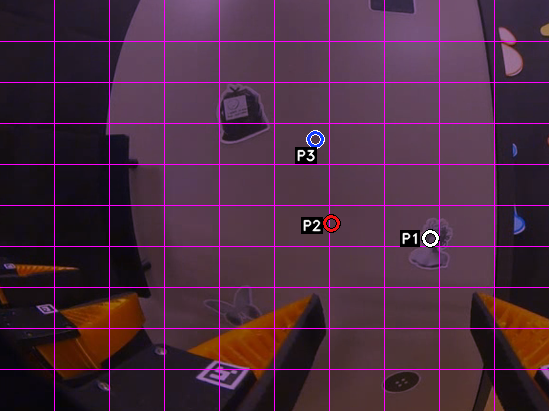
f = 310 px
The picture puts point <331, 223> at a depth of 8.9 in.
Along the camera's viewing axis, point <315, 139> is 8.7 in out.
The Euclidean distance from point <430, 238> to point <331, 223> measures 3.2 in.
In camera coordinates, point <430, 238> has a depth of 8.7 in.
